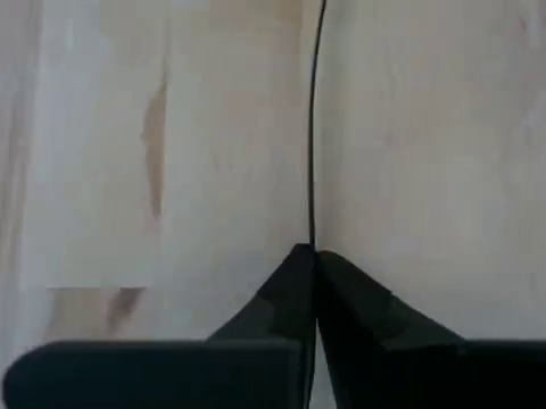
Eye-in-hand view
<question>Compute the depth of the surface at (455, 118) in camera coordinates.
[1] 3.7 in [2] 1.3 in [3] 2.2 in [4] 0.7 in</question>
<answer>[1]</answer>
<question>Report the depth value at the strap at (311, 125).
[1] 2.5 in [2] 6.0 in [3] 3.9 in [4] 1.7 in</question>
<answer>[3]</answer>
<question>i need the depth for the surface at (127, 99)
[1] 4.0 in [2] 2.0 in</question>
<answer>[1]</answer>
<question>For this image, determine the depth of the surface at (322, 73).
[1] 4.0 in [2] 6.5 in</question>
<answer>[1]</answer>
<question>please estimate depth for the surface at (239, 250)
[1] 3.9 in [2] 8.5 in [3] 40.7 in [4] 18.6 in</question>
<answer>[1]</answer>
